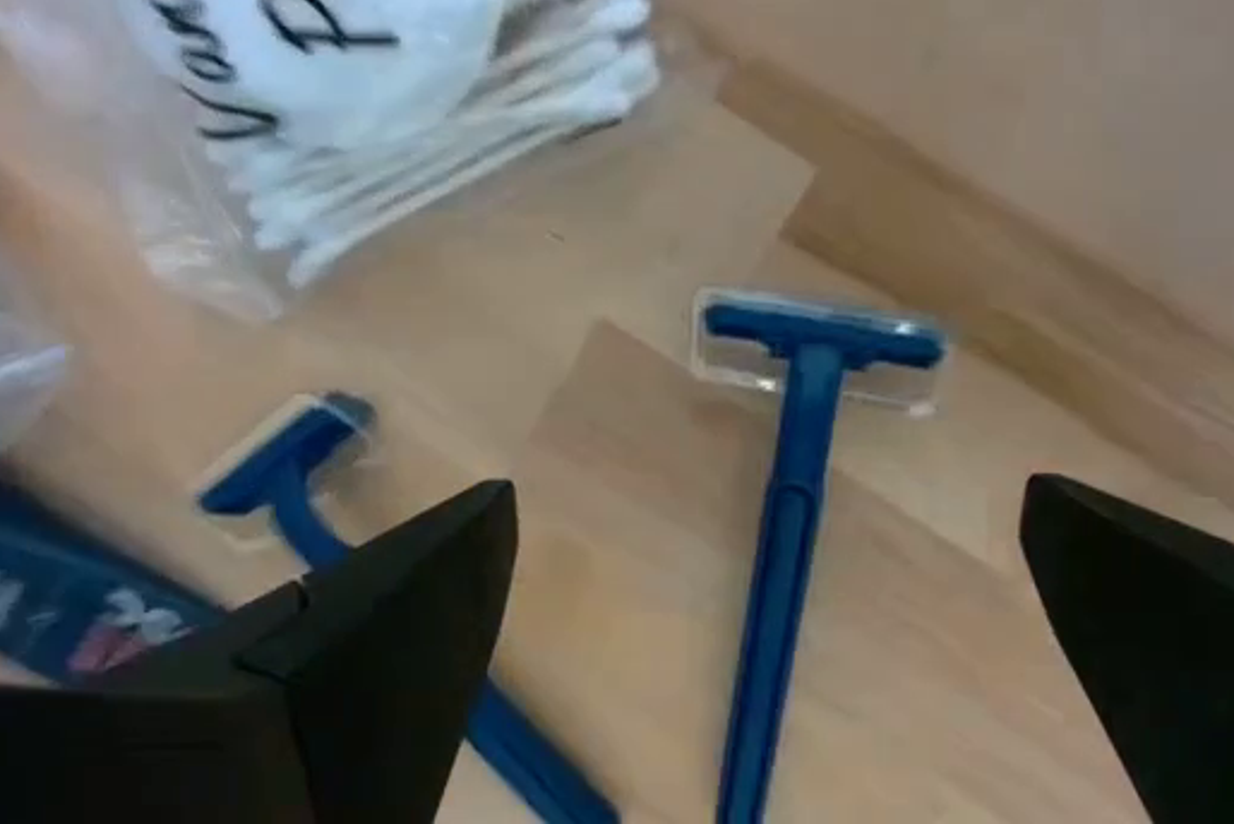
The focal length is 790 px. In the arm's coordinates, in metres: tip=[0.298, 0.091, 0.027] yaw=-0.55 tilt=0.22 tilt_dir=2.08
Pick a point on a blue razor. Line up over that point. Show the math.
Blue razor: at (831, 342)
Going straight down, the gripper lands at: (809, 444)
Offset right in the picture ≈ 0.002 m
Offset up in the picture ≈ 0.019 m
Picture right, in the arm's axes = (cos(yaw), sin(yaw)) = (cos(-0.55), sin(-0.55)) = (0.853, -0.523)
Picture up, in the arm's axes = (-sin(yaw), cos(yaw)) = (0.523, 0.853)
Move = offset right × picture right + offset up × picture up = 0.002 × (0.853, -0.523) + 0.019 × (0.523, 0.853) = (0.012, 0.015) m
New position = tip + move = (0.298, 0.091) + (0.012, 0.015) = (0.310, 0.106) m
Length of the move = √(0.012² + 0.015²) = 0.019 m
Already lined up (within 0.02 m)? 0.019 < 0.02, so yes
